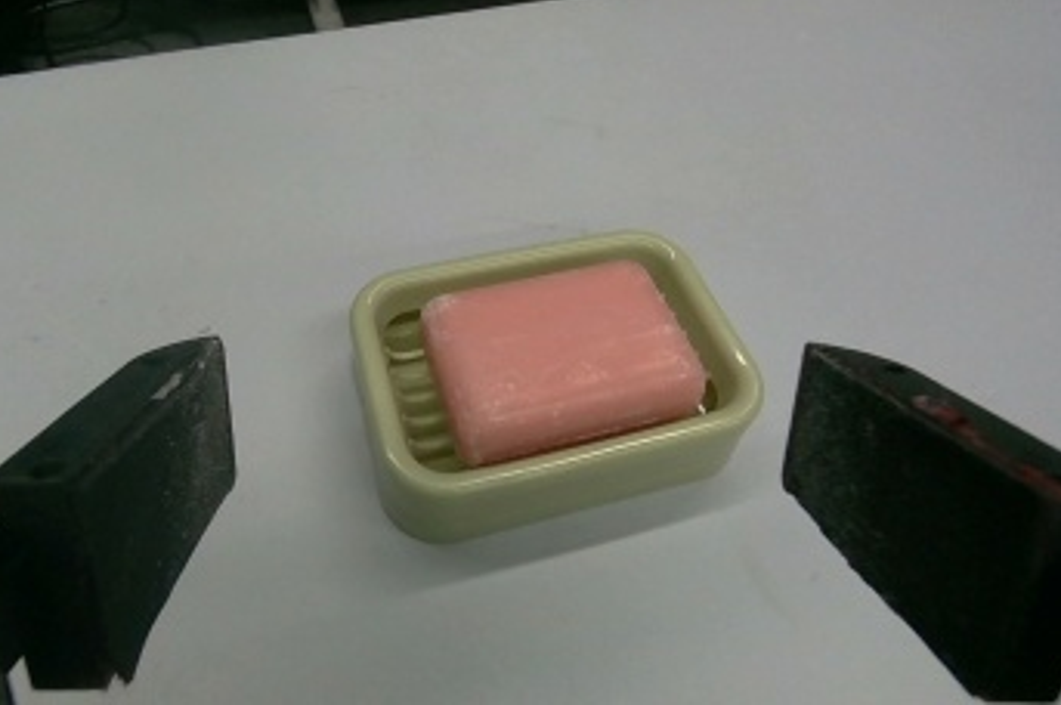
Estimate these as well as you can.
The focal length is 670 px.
> For grasp planning, which is the physically smaller object: the soap dish at (453, 502) or the soap bar at (564, 357)?
the soap bar
> Toward the soap bar at (564, 357), does the soap dish at (453, 502) need to move up or down in the image?
up
